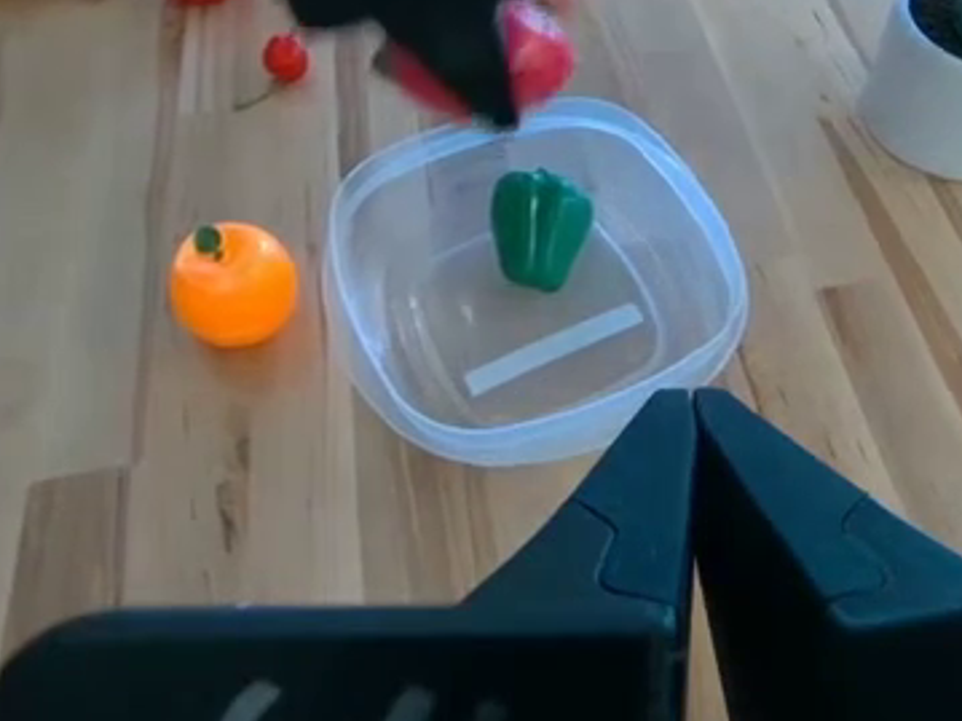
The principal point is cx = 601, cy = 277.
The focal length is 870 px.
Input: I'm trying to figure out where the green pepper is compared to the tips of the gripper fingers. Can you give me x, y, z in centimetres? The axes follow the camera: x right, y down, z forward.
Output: [-4.1, -4.9, 28.9]
